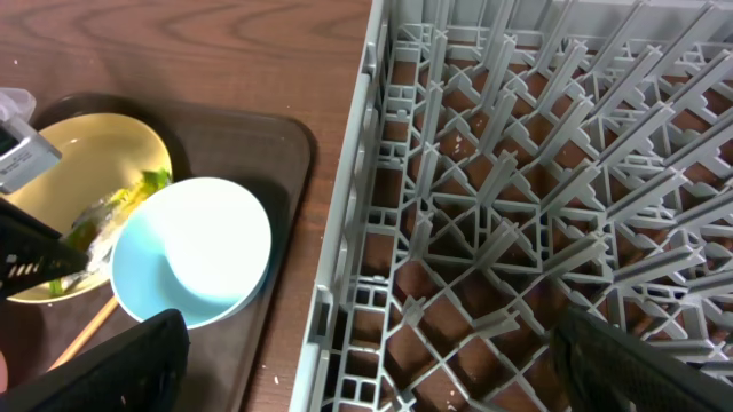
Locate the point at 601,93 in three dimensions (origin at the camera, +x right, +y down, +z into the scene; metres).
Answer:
(0.231, -0.107, 0.356)

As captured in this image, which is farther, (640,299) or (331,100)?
(331,100)

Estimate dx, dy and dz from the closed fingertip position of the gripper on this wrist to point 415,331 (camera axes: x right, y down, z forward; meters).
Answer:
(0.040, 0.061, 0.185)

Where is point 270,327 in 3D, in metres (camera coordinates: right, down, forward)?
(-0.075, 0.100, 0.300)

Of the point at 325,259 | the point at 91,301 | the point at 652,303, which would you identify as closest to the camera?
the point at 325,259

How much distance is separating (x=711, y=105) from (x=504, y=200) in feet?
0.778

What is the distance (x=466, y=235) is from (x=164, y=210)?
249mm

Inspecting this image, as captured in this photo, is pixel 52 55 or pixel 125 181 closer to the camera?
pixel 125 181

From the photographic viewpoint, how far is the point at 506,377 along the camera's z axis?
26.9cm

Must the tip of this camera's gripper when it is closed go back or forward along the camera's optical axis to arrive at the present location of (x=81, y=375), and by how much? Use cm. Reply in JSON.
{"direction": "back", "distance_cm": 3.7}

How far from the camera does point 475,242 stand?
30.4 cm

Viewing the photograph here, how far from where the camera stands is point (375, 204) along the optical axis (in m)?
0.330

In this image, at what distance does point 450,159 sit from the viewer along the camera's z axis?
32.8 centimetres

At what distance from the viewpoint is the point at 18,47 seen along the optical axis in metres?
0.446

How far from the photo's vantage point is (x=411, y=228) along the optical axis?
1.041ft

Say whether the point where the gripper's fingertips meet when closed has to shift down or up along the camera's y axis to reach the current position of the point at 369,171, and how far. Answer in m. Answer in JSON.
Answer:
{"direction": "up", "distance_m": 0.062}

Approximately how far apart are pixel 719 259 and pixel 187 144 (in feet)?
1.557

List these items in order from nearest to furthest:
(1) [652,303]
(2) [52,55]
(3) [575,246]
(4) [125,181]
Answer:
(3) [575,246], (1) [652,303], (4) [125,181], (2) [52,55]

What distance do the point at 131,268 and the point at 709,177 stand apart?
0.477 meters

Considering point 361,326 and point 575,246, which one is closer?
point 575,246

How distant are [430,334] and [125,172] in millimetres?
324

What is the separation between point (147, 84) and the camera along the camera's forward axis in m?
0.412

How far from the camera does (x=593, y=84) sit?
0.356 metres

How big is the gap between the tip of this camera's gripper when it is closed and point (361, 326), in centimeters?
20.3

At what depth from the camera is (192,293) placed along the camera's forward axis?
0.306m

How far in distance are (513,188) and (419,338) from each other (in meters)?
0.151

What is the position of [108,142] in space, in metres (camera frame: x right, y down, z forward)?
(-0.257, -0.062, 0.372)
